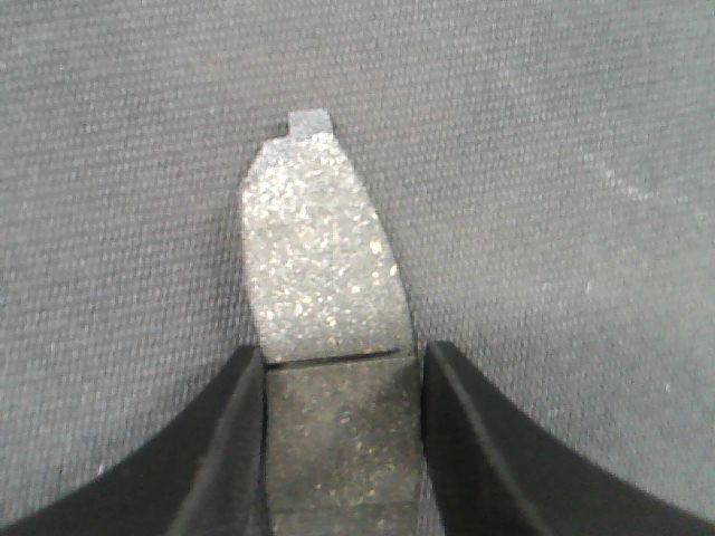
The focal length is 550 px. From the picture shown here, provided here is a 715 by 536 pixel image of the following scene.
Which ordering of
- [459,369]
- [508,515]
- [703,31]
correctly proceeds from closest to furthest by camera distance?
[508,515] < [459,369] < [703,31]

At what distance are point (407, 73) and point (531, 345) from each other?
7.6cm

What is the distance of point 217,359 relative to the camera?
131 mm

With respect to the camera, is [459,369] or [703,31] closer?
[459,369]

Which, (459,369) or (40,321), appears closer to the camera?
(459,369)

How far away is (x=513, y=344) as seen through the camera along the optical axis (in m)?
0.140

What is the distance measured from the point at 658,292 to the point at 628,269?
10 mm

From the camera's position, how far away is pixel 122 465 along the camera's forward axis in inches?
2.93

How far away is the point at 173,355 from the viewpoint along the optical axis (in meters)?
0.130

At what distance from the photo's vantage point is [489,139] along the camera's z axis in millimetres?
143

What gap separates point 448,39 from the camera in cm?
14.4

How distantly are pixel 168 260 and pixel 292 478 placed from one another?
5.7 centimetres

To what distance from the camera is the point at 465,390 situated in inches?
3.73

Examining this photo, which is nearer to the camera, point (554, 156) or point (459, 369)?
point (459, 369)

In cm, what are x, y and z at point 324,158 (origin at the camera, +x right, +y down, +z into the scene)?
(-0.4, -1.8, 11.8)

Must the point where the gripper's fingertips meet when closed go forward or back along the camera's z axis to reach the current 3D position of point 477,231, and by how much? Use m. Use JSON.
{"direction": "forward", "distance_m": 0.021}

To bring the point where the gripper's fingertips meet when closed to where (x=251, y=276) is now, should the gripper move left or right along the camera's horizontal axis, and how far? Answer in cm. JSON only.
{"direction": "left", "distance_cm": 1.9}

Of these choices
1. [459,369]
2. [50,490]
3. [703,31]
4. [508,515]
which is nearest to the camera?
[508,515]

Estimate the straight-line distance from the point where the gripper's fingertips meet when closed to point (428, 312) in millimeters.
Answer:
31

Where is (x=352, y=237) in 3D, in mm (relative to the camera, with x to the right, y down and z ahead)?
(2, -1, 116)

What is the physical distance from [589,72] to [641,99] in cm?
1.6

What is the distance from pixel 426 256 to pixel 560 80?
0.195ft

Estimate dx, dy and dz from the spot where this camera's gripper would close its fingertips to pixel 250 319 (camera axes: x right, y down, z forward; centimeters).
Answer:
(-2.2, -1.2, 1.2)

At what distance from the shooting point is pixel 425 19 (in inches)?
5.65

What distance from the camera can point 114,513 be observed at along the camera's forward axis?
0.204 ft

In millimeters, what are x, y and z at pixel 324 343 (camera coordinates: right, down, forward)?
(-4, 21, 114)
